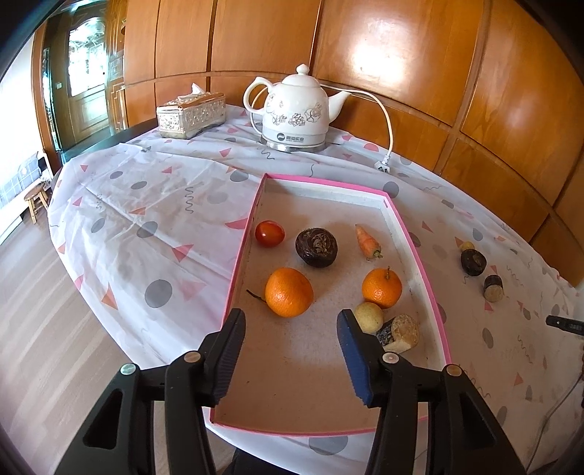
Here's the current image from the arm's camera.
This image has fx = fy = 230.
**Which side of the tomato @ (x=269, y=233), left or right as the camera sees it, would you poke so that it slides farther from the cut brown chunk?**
right

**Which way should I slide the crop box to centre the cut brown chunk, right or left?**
right

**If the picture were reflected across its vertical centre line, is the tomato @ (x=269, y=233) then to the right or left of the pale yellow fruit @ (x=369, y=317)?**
right

